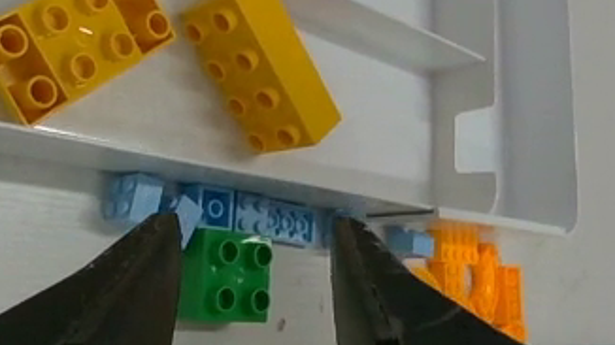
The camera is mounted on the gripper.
Operator: Can you tell me if the long yellow lego seen at (x=70, y=40) is right or left of the green lego seen at (x=225, y=262) in this shot?
(a) left
(b) right
Robot: a
Operator: In the image, to move the long yellow lego seen at (x=70, y=40) to the green lego seen at (x=225, y=262), is the direction down or up?
(a) down
(b) up
Robot: a
